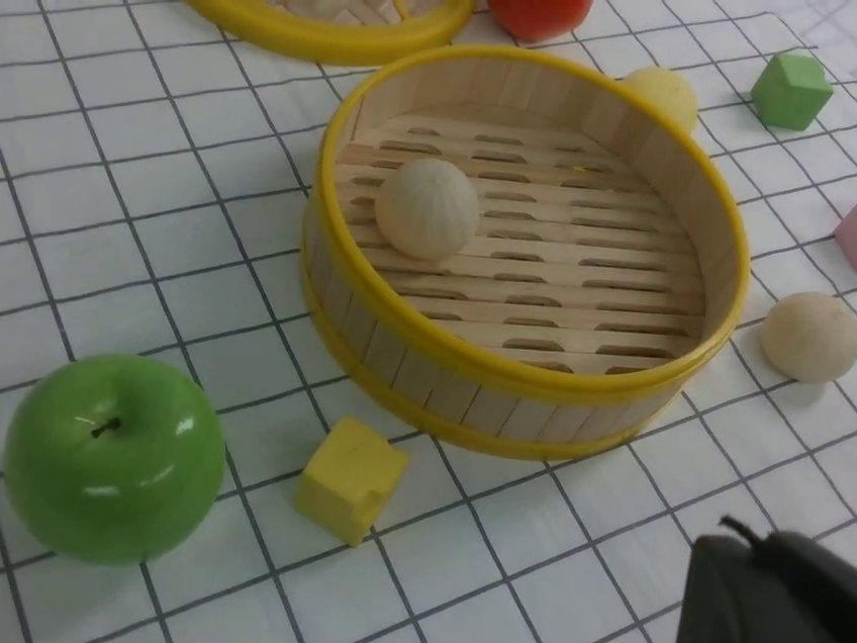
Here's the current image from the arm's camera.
[request] Suppose the green cube seen at (790,89) was accidentally set down in the green apple seen at (112,453)'s spot. To return it, should it go left or right in this view?
[reply] Right.
[request] Does the green cube seen at (790,89) appear somewhere other than left of the photo's centre?
[reply] Yes.
[request] Someone ordered these by distance from the lens, farthest first: the green cube seen at (790,89), then the green apple seen at (112,453). Is that wrong or correct?
[reply] Correct.
[request] With y pointing up, when moving the mouse from the green apple seen at (112,453) to the green cube seen at (790,89), is the vertical offset positive or negative?
[reply] Positive.
